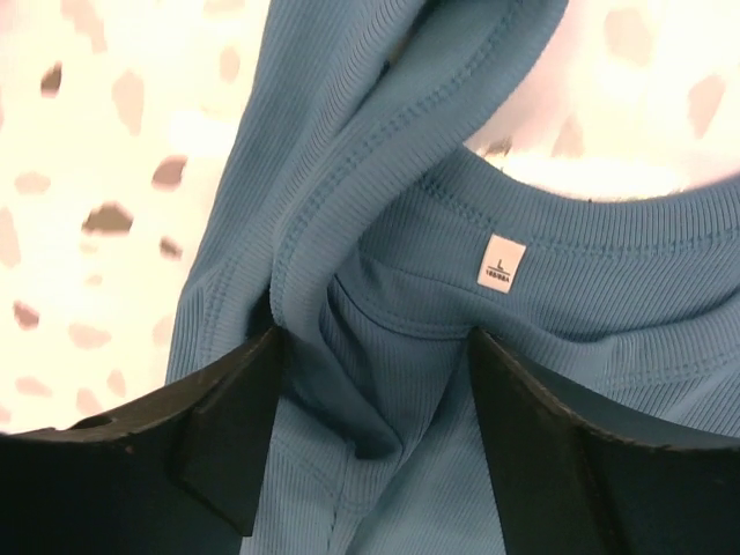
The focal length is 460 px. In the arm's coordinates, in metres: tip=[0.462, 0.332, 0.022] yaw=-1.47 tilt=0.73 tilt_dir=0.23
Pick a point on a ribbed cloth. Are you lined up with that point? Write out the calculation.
Ribbed cloth: at (355, 208)
Spot straight below the gripper: (376, 337)
Offset right in the picture ~ -0.003 m
Offset up in the picture ~ 0.041 m
Picture right, in the arm's axes = (cos(yaw), sin(yaw)) = (cos(-1.47), sin(-1.47)) = (0.101, -0.995)
Picture up, in the arm's axes = (-sin(yaw), cos(yaw)) = (0.995, 0.101)
Move = offset right * picture right + offset up * picture up = -0.003 * (0.101, -0.995) + 0.041 * (0.995, 0.101) = (0.040, 0.007) m
Goal = tip + move = (0.462, 0.332) + (0.040, 0.007) = (0.502, 0.339) m
Length of the move = sqrt(0.040**2 + 0.007**2) = 0.041 m
Lined up (within 0.02 m)? 0.041 >= 0.02, so no
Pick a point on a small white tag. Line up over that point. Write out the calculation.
Small white tag: at (502, 257)
Spot straight below the gripper: (376, 337)
Offset right in the picture ~ 0.040 m
Offset up in the picture ~ 0.027 m
Picture right, in the arm's axes = (cos(yaw), sin(yaw)) = (cos(-1.47), sin(-1.47)) = (0.101, -0.995)
Picture up, in the arm's axes = (-sin(yaw), cos(yaw)) = (0.995, 0.101)
Move = offset right * picture right + offset up * picture up = 0.040 * (0.101, -0.995) + 0.027 * (0.995, 0.101) = (0.031, -0.037) m
Goal = tip + move = (0.462, 0.332) + (0.031, -0.037) = (0.493, 0.295) m
Length of the move = sqrt(0.031**2 + (-0.037)**2) = 0.048 m
Lined up before the move (within 0.02 m)? 0.048 >= 0.02, so no
